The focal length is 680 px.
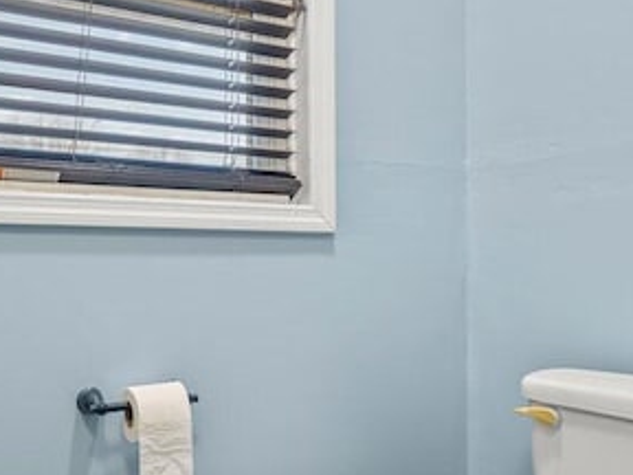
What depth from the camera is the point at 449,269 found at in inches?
60.8

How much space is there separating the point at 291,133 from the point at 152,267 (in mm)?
413

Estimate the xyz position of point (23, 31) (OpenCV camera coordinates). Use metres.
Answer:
(-0.47, -0.33, 1.04)

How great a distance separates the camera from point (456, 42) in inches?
62.4

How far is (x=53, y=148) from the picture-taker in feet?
3.57

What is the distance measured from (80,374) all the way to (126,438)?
0.44 feet

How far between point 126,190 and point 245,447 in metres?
0.51

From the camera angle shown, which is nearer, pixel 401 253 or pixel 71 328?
pixel 71 328

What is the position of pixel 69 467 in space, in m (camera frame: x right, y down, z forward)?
(-0.40, 0.37, 1.02)

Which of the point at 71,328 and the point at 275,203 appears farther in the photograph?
the point at 275,203

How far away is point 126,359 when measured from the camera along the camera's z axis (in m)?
1.09

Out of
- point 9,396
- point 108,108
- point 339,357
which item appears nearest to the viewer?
point 9,396

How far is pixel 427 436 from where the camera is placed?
1485mm

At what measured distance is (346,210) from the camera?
1.38 metres

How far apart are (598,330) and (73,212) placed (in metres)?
0.96

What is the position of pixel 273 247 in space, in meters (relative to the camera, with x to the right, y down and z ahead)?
(-0.09, 0.02, 1.28)

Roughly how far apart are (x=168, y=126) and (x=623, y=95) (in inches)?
31.6

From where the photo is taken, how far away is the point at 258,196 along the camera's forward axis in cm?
132

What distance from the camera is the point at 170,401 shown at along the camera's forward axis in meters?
1.04

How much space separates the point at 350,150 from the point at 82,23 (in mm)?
569

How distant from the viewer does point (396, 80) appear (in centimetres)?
148

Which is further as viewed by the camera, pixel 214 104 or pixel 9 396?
pixel 214 104

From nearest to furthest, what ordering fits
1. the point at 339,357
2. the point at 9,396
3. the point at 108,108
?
the point at 9,396
the point at 108,108
the point at 339,357
